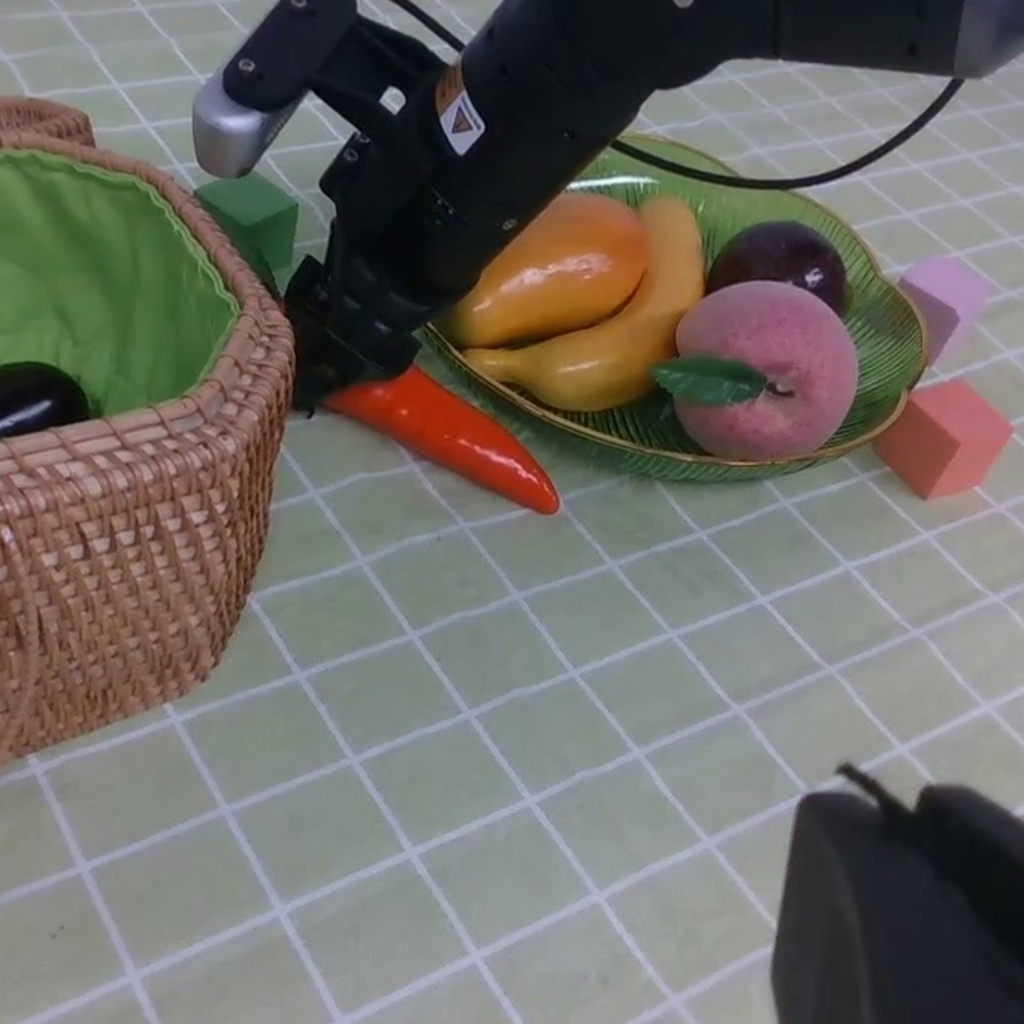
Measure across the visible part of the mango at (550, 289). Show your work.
True size ~ 9.1 cm
Opposite edges: (495, 345), (631, 209)
Size in the image = sqrt((631 - 495)**2 + (345 - 209)**2) = 192 px
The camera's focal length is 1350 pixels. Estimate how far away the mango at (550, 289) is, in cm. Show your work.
Distance from the camera = focal length * true size / size in the image = 1350 * 9.1 / 192 = 64.0 cm
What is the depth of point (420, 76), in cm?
46.1
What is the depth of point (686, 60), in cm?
39.8
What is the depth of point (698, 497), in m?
0.602
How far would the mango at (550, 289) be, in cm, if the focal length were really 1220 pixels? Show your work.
Distance from the camera = focal length * true size / size in the image = 1220 * 9.1 / 192 = 57.8 cm
